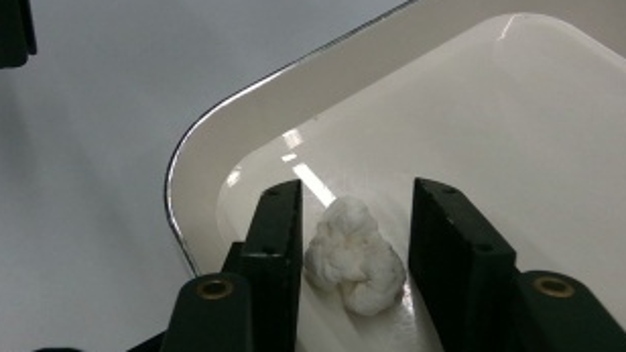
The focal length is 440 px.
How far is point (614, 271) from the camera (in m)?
0.105
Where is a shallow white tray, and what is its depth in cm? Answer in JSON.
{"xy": [541, 90], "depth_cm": 13.6}
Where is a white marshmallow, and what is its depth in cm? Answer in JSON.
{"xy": [352, 261], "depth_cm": 10.5}
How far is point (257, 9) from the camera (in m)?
0.177
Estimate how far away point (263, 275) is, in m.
0.069
